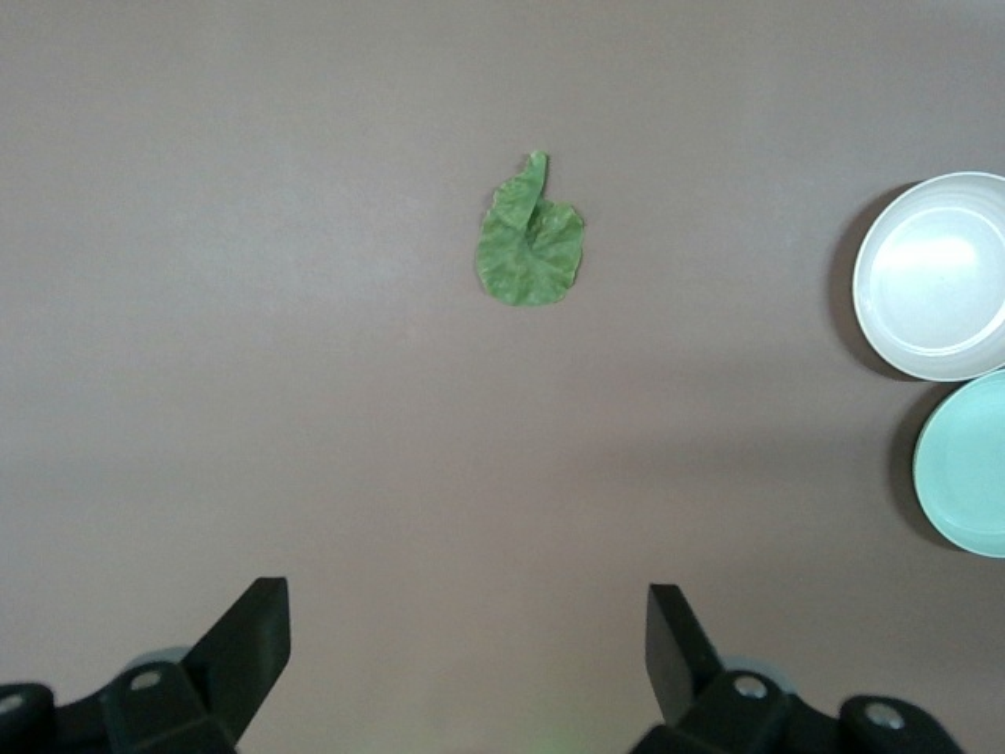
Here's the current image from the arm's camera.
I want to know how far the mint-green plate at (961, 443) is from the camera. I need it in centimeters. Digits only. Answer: 61.6
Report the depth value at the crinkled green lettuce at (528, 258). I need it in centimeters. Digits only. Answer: 60.6
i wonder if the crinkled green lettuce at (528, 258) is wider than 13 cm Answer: No
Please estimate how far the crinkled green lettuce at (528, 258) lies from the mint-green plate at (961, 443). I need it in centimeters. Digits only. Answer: 48.0
